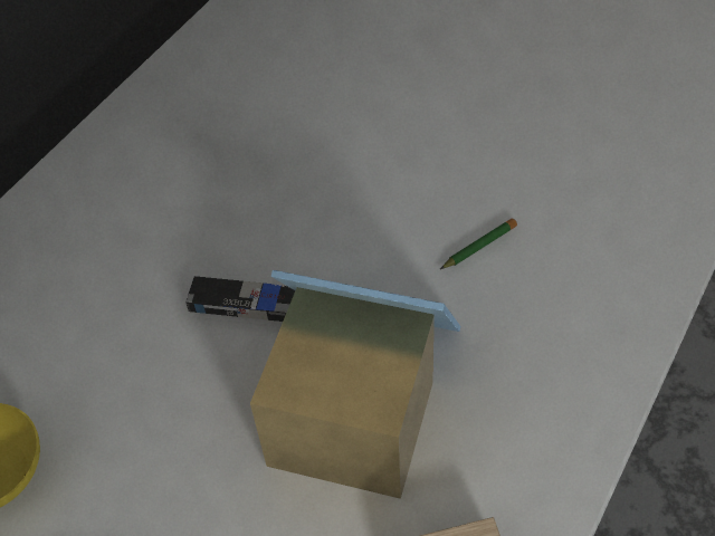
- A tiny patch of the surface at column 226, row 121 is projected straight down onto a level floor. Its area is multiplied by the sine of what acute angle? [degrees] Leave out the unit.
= 90
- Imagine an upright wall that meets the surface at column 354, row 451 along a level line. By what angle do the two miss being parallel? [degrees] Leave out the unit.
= 0
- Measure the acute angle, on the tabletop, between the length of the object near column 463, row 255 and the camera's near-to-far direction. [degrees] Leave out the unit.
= 57
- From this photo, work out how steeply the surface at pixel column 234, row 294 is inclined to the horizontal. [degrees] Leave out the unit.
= 0
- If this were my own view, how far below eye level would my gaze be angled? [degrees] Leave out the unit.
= 51
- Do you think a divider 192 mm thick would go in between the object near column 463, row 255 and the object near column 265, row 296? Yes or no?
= no
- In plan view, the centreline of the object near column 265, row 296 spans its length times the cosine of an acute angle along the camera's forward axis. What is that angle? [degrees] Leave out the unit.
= 77
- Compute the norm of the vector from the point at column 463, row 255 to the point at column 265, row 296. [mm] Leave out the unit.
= 185
